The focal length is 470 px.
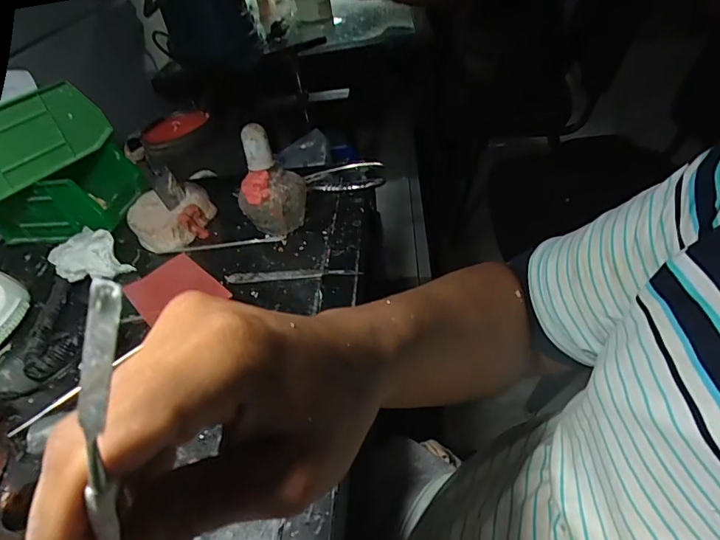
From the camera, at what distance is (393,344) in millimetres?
217

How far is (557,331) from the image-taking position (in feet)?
1.124

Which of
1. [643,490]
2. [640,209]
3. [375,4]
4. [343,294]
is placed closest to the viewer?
[643,490]

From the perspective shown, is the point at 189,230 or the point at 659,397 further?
the point at 189,230

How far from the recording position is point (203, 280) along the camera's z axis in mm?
471

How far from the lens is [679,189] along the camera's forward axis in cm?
29.3

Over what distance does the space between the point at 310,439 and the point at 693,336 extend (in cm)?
19.3

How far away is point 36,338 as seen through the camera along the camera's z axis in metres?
0.435

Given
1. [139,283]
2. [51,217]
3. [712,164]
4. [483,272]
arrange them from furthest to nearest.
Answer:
[51,217] > [139,283] > [483,272] > [712,164]

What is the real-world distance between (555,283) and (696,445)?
15.2 cm

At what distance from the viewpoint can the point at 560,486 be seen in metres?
0.278

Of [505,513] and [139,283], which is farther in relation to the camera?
[139,283]

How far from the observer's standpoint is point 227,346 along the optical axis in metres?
0.138

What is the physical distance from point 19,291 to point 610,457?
53.4 cm

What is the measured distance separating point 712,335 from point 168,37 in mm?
1124

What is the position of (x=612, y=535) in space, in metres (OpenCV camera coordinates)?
(0.128, 0.134, 0.237)

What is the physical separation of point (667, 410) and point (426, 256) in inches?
20.54

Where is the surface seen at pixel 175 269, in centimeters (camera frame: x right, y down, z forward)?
(-19.7, 0.0, 50.0)

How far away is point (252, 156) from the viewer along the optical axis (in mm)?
473

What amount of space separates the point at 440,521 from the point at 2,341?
43.0 cm

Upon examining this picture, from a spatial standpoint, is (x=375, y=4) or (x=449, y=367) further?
(x=375, y=4)

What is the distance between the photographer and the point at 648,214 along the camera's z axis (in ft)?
0.999

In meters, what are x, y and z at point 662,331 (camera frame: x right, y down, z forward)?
(0.160, 0.033, 0.247)
